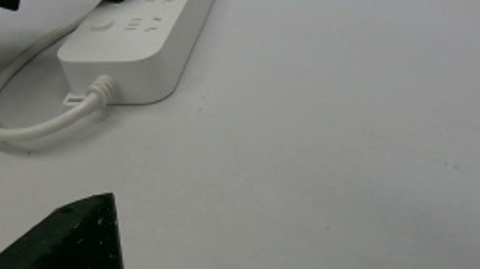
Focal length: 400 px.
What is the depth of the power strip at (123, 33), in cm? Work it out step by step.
Actual size ≈ 8.4 cm
Endpoints: (71, 33), (199, 33)
Apparent size = 199 - 71 = 128 px
Depth = focal length · actual size / apparent size = 400 · 8.4 / 128 = 26.2 cm
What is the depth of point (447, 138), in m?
0.216
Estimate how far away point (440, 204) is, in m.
0.186
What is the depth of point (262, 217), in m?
0.186
